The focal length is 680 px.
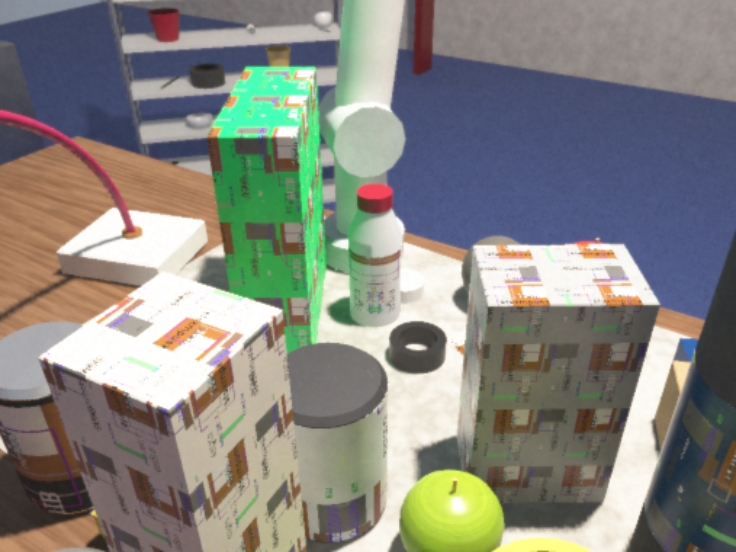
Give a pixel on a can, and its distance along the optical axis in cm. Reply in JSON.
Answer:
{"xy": [340, 439], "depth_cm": 37.9}

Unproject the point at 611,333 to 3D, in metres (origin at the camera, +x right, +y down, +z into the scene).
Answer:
(0.136, 0.032, 0.377)

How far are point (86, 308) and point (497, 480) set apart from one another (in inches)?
16.73

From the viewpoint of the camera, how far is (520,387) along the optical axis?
0.398m

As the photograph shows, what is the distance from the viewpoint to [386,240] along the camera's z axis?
0.579 metres

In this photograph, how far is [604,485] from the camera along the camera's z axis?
446mm

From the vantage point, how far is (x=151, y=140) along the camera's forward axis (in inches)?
85.73

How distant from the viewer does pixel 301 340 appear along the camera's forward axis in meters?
0.563

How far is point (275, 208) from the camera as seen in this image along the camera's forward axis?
1.635 ft

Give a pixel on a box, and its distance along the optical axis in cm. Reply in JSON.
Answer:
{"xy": [550, 368], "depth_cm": 39.1}

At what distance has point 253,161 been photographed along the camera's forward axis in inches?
18.87

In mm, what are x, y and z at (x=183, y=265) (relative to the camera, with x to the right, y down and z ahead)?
(-190, -11, 713)

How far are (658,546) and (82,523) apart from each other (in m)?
0.361

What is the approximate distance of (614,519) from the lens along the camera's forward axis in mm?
444

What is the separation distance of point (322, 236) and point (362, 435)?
12.46 inches

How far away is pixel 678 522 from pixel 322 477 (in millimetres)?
198
